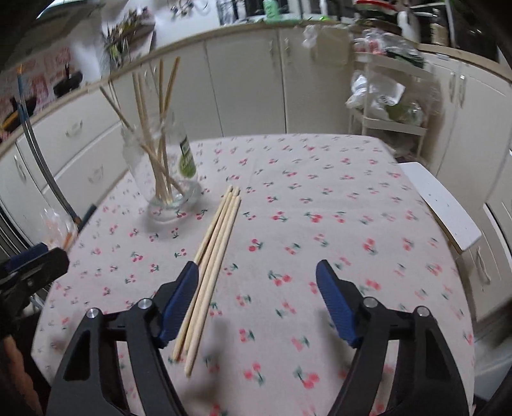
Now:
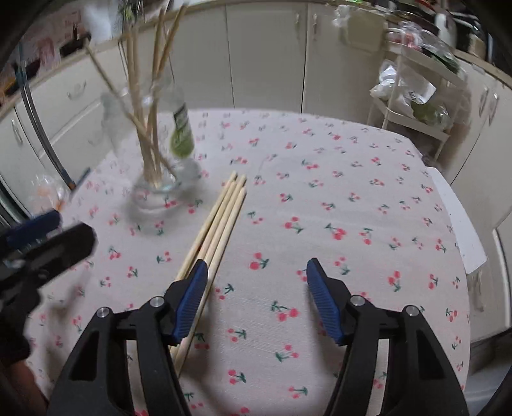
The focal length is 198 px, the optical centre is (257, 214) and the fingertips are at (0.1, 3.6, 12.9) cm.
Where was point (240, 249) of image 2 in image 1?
[240, 240]
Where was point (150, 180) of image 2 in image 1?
[163, 198]
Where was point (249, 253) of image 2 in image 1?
[248, 244]
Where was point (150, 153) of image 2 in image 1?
[162, 176]
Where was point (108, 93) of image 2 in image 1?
[126, 129]
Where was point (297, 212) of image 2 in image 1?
[282, 208]
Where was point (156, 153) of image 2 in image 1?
[167, 175]
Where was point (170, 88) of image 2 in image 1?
[175, 124]
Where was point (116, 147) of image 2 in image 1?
[134, 171]
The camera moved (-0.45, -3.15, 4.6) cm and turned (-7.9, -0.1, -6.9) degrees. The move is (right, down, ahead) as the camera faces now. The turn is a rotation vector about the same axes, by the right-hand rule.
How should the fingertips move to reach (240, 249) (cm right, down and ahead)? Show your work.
Match in image 1: (240, 240)
Lens distortion: small
Without the rotation = (240, 240) rotated by (7.9, 0.1, 6.9) degrees = (239, 210)
Parallax in y = 210 - 249 = -39 px
Pixels from centre = 210 - 214 = -4 px
Depth = (focal length * move down - pixels from centre * move ahead) / parallax = (198 * (-3.15) - (-4) * 4.6) / (-39) = (-623.7 - (-18.4)) / (-39) = -605.3 / (-39) = 15.5 cm
Right of the camera = (x - centre x) * depth / focal length = (240 - 257) * 15.5 / 198 = -1.3 cm
Down from the camera = (y - centre y) * depth / focal length = (249 - 214) * 15.5 / 198 = 2.7 cm
From the fingertips = (right, down, depth) - fingertips = (-1.3, 2.7, 15.5) - (0.1, 3.6, 12.9) = (-1.4, -0.9, 2.6) cm
Between the fingers? no
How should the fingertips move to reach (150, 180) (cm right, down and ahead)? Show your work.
Match in image 1: (163, 198)
Lens distortion: noticeable, but triangulation still works here
Without the rotation = (163, 198) rotated by (7.9, 0.1, 6.9) degrees = (165, 159)
Parallax in y = 159 - 180 = -21 px
Pixels from centre = 159 - 214 = -55 px
Depth = (focal length * move down - pixels from centre * move ahead) / parallax = (198 * (-3.15) - (-55) * 4.6) / (-21) = (-623.7 - (-253)) / (-21) = -370.7 / (-21) = 17.7 cm
Right of the camera ~ -10.9 cm
Down from the camera ~ -3.5 cm
From the fingertips = (right, down, depth) - fingertips = (-10.9, -3.5, 17.7) - (0.1, 3.6, 12.9) = (-11.0, -7.1, 4.8) cm
Between the fingers? no
